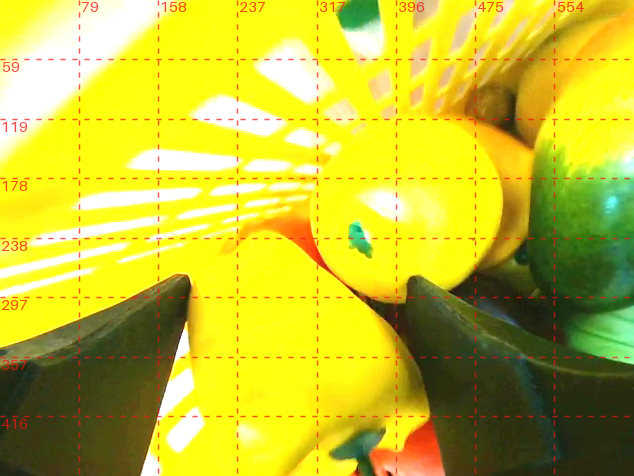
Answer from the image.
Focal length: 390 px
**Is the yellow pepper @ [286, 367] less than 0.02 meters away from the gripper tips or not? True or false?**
false

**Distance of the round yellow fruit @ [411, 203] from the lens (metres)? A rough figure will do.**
0.14 meters

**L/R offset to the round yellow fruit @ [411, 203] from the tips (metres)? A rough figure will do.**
right by 0.04 meters

